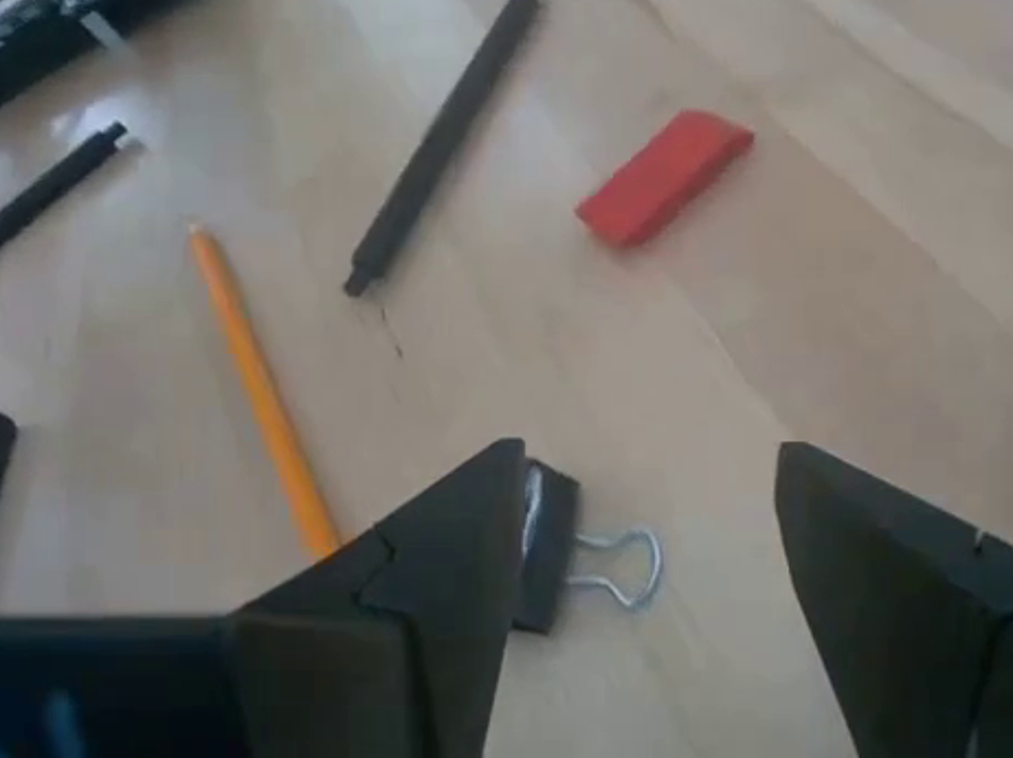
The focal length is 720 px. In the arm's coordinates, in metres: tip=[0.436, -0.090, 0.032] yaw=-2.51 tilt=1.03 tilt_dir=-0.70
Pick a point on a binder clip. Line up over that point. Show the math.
Binder clip: at (592, 561)
Going straight down, the gripper lands at: (721, 565)
Error right in the image: about -0.027 m
Error up in the image: about 0.004 m
Image right, in the arm's axes = (cos(yaw), sin(yaw)) = (cos(-2.51), sin(-2.51)) = (-0.807, -0.590)
Image up, in the arm's axes = (-sin(yaw), cos(yaw)) = (0.590, -0.807)
Move = error right * image right + error up * image up = -0.027 * (-0.807, -0.590) + 0.004 * (0.590, -0.807) = (0.024, 0.013) m
New position = tip + move = (0.436, -0.090) + (0.024, 0.013) = (0.460, -0.077) m
Length of the move = sqrt(0.024^2 + 0.013^2) = 0.027 m
Lined up before moving (within 0.02 m)? 0.027 >= 0.02, so no
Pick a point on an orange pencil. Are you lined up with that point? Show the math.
Orange pencil: at (262, 396)
Going straight down, the gripper lands at: (721, 565)
Error right in the image: about -0.124 m
Error up in the image: about 0.061 m
Image right, in the arm's axes = (cos(yaw), sin(yaw)) = (cos(-2.51), sin(-2.51)) = (-0.807, -0.590)
Image up, in the arm's axes = (-sin(yaw), cos(yaw)) = (0.590, -0.807)
Move = error right * image right + error up * image up = -0.124 * (-0.807, -0.590) + 0.061 * (0.590, -0.807) = (0.136, 0.024) m
New position = tip + move = (0.436, -0.090) + (0.136, 0.024) = (0.572, -0.066) m
Length of the move = sqrt(0.136^2 + 0.024^2) = 0.138 m
Lined up (within 0.02 m)? 0.138 >= 0.02, so no
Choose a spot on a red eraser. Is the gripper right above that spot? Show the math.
Red eraser: at (662, 179)
Going straight down, the gripper lands at: (721, 565)
Error right in the image: about -0.004 m
Error up in the image: about 0.102 m
Image right, in the arm's axes = (cos(yaw), sin(yaw)) = (cos(-2.51), sin(-2.51)) = (-0.807, -0.590)
Image up, in the arm's axes = (-sin(yaw), cos(yaw)) = (0.590, -0.807)
Move = error right * image right + error up * image up = -0.004 * (-0.807, -0.590) + 0.102 * (0.590, -0.807) = (0.063, -0.080) m
New position = tip + move = (0.436, -0.090) + (0.063, -0.080) = (0.499, -0.170) m
Length of the move = sqrt(0.063^2 + (-0.080)^2) = 0.102 m
Lined up (within 0.02 m)? 0.102 >= 0.02, so no
